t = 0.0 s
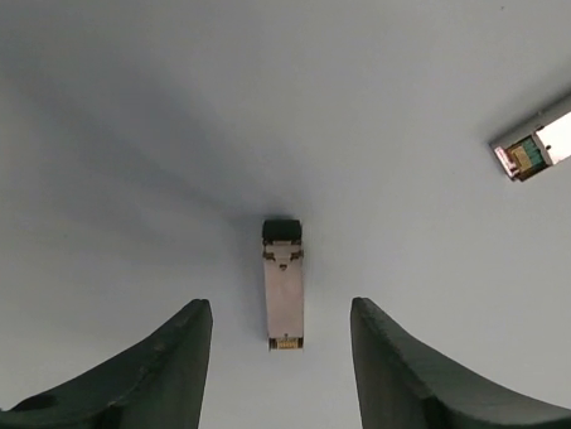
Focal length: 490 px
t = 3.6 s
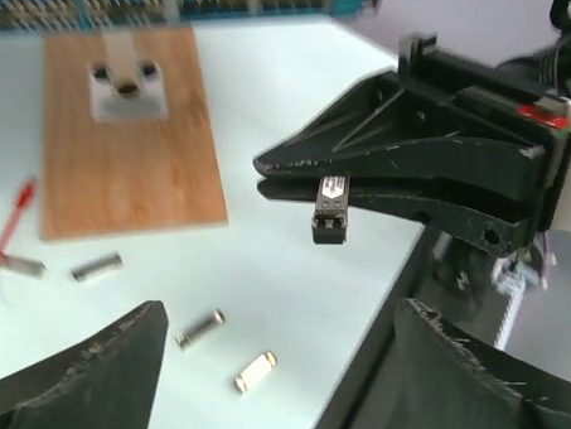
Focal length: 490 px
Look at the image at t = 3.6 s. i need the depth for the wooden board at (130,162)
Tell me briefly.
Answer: Depth: 639 mm.
